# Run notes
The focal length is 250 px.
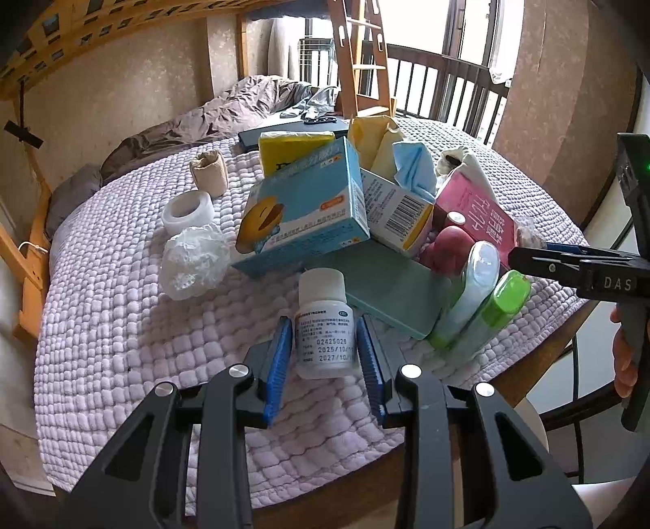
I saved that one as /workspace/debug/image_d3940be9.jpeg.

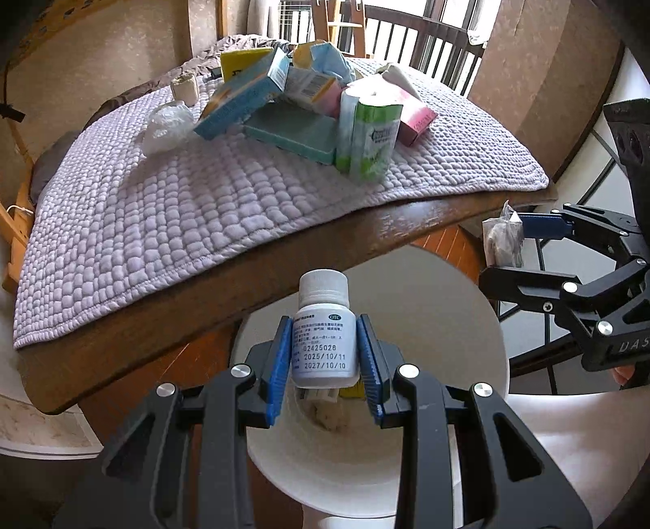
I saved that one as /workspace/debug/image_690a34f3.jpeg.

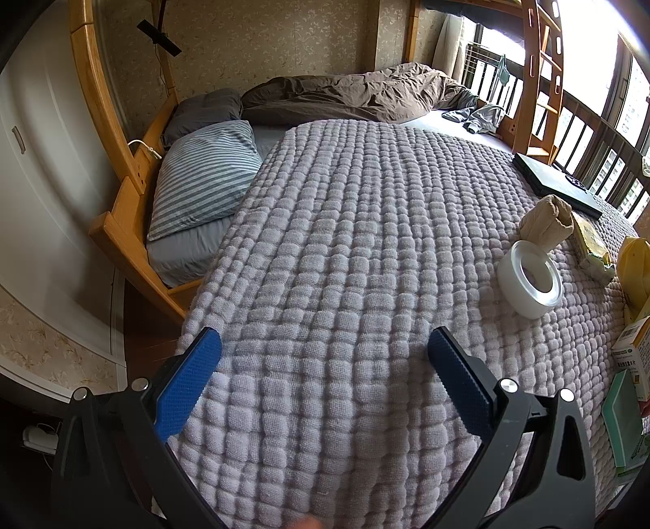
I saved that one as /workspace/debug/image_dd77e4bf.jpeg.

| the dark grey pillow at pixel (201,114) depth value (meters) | 1.02 |
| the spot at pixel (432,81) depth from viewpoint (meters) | 1.31 |
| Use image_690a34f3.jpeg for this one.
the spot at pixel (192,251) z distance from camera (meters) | 0.13 |
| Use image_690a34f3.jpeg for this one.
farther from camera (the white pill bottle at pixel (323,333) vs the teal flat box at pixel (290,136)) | teal flat box |
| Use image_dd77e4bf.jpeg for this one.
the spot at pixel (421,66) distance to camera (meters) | 1.41 |
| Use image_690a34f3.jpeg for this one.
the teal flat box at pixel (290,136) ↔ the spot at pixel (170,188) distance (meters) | 0.10 |
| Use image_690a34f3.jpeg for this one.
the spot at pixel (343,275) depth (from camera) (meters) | 0.12 |
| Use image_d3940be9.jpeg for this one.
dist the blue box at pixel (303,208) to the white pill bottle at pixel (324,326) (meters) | 0.07 |
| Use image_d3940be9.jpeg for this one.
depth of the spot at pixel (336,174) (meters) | 0.14 |
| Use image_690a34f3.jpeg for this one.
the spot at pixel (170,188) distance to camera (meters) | 0.16 |
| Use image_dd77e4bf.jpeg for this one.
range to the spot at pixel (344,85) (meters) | 1.26 |
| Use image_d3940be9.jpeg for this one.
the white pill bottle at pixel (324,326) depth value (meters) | 0.11 |
